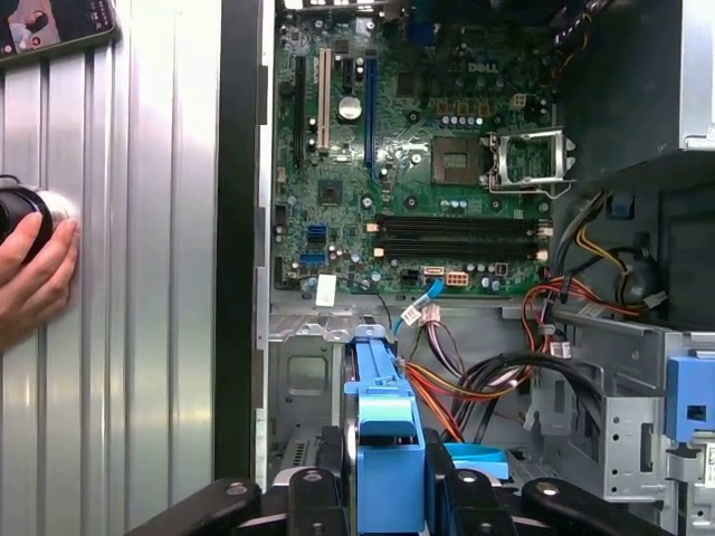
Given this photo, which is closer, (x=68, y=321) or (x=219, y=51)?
(x=219, y=51)

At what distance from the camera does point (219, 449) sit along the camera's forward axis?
0.755ft

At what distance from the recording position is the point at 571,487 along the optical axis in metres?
0.105

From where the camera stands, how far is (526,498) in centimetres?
10.5

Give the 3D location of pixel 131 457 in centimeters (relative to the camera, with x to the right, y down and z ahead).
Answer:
(-20.9, 16.9, 40.4)

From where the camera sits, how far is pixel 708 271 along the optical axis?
0.341m

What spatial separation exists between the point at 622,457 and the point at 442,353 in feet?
0.496

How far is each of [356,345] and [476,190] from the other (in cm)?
21.6

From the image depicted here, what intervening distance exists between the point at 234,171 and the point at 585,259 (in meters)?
0.325

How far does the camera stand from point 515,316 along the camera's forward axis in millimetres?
395

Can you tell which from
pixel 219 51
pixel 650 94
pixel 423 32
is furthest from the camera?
pixel 423 32

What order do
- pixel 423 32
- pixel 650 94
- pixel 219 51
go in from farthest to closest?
pixel 423 32 → pixel 650 94 → pixel 219 51

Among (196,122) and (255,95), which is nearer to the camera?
(255,95)

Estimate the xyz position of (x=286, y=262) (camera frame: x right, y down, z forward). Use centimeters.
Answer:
(-6.2, -1.0, 38.5)

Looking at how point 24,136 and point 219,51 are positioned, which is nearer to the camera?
point 219,51

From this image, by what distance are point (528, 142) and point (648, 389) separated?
226 mm

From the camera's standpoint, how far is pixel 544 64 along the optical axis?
0.387 metres

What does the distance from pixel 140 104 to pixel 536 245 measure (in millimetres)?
375

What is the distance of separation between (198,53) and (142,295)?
0.746 feet

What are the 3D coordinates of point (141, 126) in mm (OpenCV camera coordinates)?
(-197, -134, 399)

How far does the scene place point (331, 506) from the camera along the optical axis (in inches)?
3.75

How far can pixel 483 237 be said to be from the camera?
0.386 meters

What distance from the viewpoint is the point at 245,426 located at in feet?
0.758
